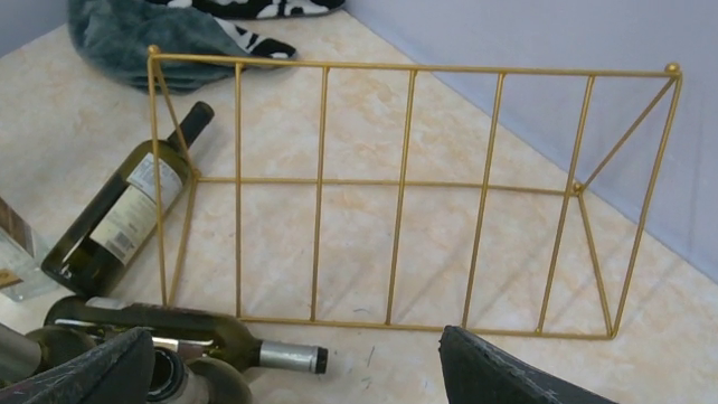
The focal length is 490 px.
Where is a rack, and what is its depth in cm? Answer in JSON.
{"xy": [583, 73], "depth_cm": 45.5}
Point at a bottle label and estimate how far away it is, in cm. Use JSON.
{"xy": [125, 226], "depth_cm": 54.8}
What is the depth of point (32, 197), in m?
0.640
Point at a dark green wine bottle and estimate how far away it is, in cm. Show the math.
Pixel: (201, 332)
Edges: (54, 305), (326, 363)
Span in the image = √((326 − 54)² + (363 − 305)²) = 278 px
Actual span ≈ 28.8 cm
Distance from the camera = focal length × actual span / span in the image = 490 × 28.8 / 278 = 50.8 cm
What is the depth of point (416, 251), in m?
0.597
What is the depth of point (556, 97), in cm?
60.9
